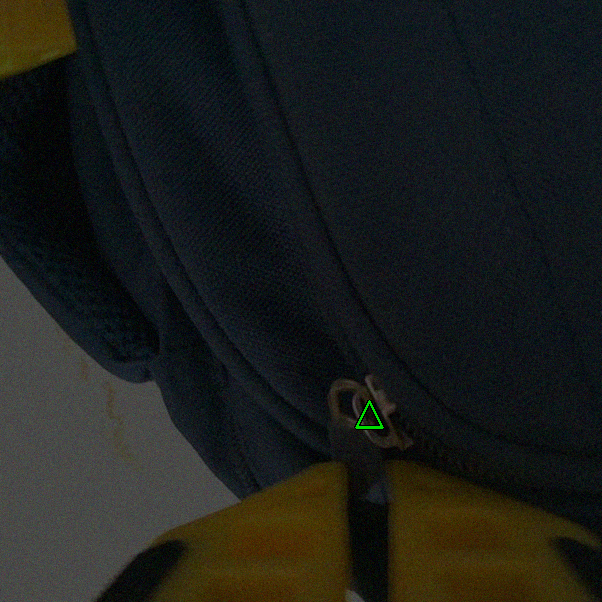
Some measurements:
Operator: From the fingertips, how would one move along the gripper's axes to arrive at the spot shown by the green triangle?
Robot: Travel 0 millimeters to the left, 15 millimeters up and 3 millimeters forward.
